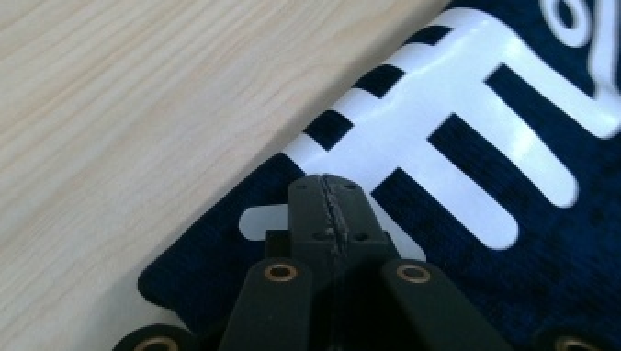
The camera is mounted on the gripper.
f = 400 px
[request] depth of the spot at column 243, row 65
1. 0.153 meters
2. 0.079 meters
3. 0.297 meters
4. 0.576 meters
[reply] 1
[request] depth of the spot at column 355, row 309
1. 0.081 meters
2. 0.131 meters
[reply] 1
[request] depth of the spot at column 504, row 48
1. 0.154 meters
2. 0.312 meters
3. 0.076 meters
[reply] 1
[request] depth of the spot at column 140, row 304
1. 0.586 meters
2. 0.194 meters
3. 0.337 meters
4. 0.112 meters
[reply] 4
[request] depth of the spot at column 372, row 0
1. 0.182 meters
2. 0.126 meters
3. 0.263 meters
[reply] 1
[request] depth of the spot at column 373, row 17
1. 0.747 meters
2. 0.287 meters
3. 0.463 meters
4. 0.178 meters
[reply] 4
